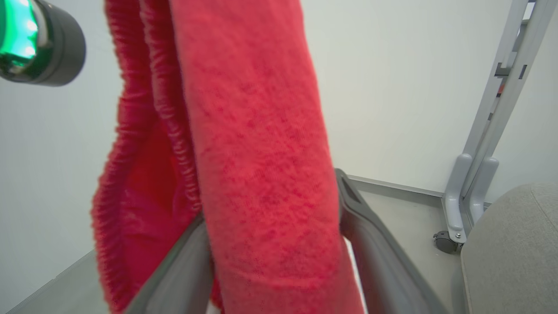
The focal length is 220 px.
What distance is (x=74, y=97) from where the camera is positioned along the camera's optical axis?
1.683 ft

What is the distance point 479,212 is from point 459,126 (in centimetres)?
26.8

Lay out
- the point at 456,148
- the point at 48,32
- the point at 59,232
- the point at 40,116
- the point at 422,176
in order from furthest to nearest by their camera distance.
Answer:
the point at 422,176 → the point at 456,148 → the point at 59,232 → the point at 40,116 → the point at 48,32

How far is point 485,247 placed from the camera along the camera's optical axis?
0.384 metres

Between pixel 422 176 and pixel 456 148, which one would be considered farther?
pixel 422 176

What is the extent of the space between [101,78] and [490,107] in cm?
104.7

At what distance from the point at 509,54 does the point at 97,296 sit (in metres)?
1.258

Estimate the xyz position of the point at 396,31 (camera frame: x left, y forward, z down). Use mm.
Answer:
(-329, 577, -346)

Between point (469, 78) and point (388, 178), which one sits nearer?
point (469, 78)

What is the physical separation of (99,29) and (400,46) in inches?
31.53

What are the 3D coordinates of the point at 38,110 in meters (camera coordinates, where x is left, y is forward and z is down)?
(0.545, 0.461, -0.106)

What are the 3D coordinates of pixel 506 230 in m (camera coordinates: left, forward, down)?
(-0.387, 0.343, 0.124)

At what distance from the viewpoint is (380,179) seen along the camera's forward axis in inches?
31.27

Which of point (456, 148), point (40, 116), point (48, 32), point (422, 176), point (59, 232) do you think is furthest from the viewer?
point (422, 176)

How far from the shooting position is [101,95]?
1.842 feet

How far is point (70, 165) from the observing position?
532 millimetres

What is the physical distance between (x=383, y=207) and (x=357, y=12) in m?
0.647

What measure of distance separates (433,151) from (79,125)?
1.012m

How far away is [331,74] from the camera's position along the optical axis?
27.85 inches

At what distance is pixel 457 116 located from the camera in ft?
1.970

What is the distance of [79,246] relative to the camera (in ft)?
1.926

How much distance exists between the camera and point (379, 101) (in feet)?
2.227
